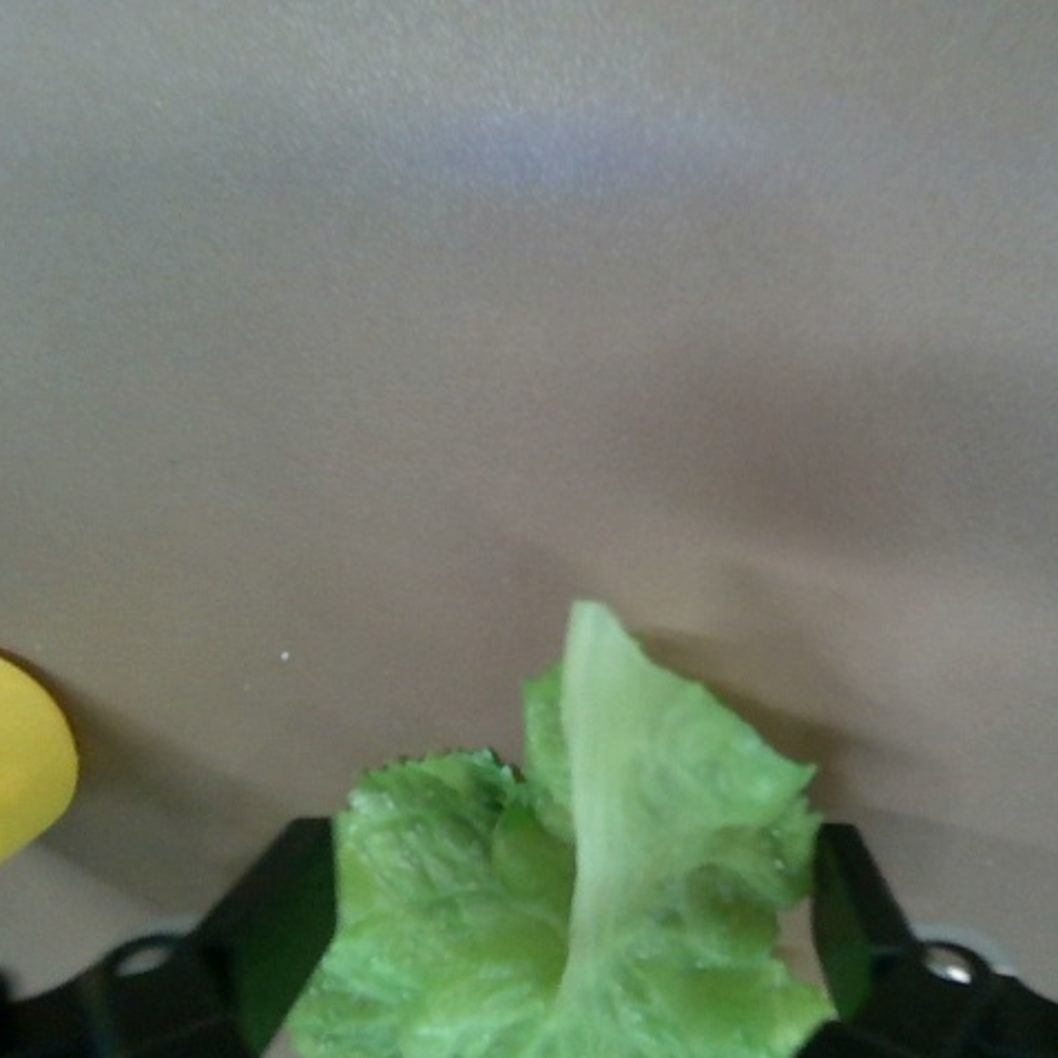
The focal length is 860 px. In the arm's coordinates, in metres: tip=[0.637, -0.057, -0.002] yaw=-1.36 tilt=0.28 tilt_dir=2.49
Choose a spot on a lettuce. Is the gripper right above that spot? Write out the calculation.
Lettuce: pixel (576, 908)
Going straight down, the gripper lands at: (582, 846)
Offset right in the image ≈ 0.008 m
Offset up in the image ≈ 0.014 m, ignoring height (the point only appears below the landing spot because of the viewpoint)
Image right, in the arm's axes = (cos(yaw), sin(yaw)) = (cos(-1.36), sin(-1.36)) = (0.209, -0.978)
Image up, in the arm's axes = (-sin(yaw), cos(yaw)) = (0.978, 0.209)
Move = offset right × image right + offset up × image up = 0.008 × (0.209, -0.978) + 0.014 × (0.978, 0.209) = (0.015, -0.005) m
New position = tip + move = (0.637, -0.057) + (0.015, -0.005) = (0.652, -0.062) m
Length of the move = √(0.015² + (-0.005)²) = 0.016 m
Lined up (within 0.02 m)? 0.016 < 0.02, so yes
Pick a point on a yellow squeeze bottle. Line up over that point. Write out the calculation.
Yellow squeeze bottle: pixel (1, 753)
Going straight down, the gripper lands at: (582, 846)
Offset right in the image ≈ -0.115 m
Offset up in the image ≈ 0.015 m
Image right, in the arm's axes = (cos(yaw), sin(yaw)) = (cos(-1.36), sin(-1.36)) = (0.209, -0.978)
Image up, in the arm's axes = (-sin(yaw), cos(yaw)) = (0.978, 0.209)
Move = offset right × image right + offset up × image up = -0.115 × (0.209, -0.978) + 0.015 × (0.978, 0.209) = (-0.009, 0.116) m
New position = tip + move = (0.637, -0.057) + (-0.009, 0.116) = (0.628, 0.059) m
Length of the move = √((-0.009)² + 0.116²) = 0.116 m
Lined up before the move (within 0.02 m)? 0.116 ≥ 0.02, so no
